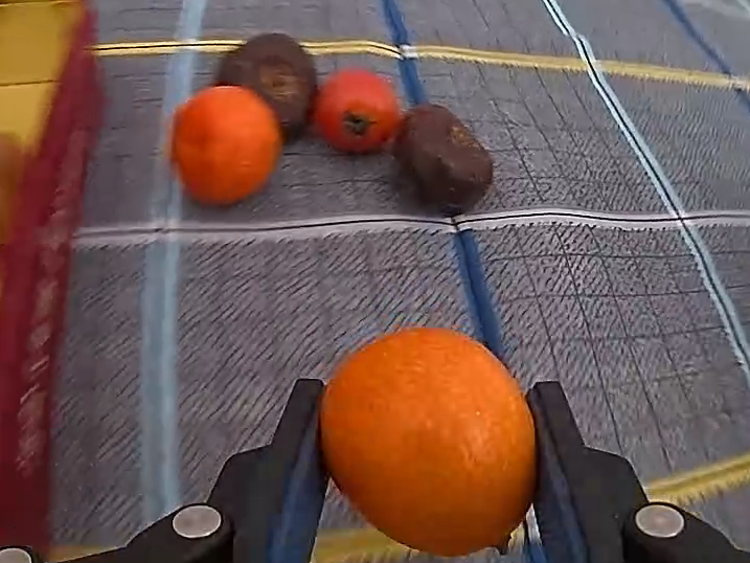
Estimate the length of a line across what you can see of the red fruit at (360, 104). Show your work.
Physical span: about 3.2 cm
Opposite edges: (344, 153), (371, 73)
Span in pixels = sqrt((371 - 344)^2 + (153 - 73)^2) = 84 px
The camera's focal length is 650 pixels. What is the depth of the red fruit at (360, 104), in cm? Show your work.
Depth = focal length * physical span / span in pixels = 650 * 3.2 / 84 = 24.8 cm
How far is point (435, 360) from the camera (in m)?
0.101
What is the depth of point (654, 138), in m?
0.297
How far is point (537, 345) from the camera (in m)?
0.204
